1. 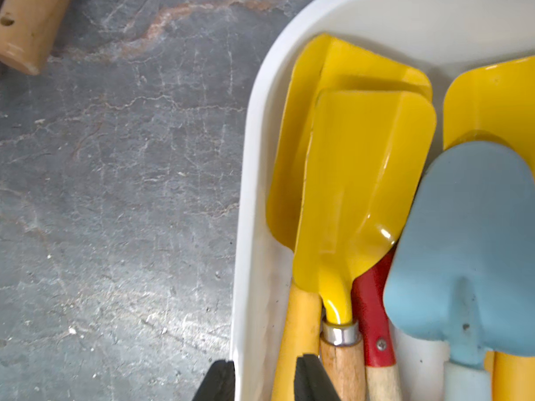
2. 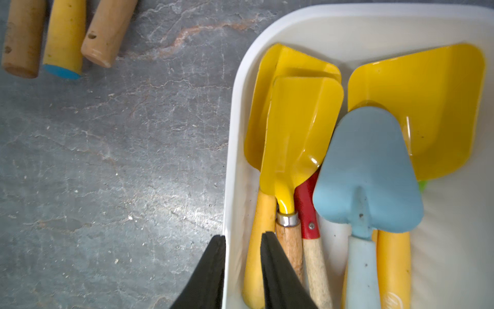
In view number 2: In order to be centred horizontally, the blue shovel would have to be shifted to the left.
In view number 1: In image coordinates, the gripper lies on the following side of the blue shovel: left.
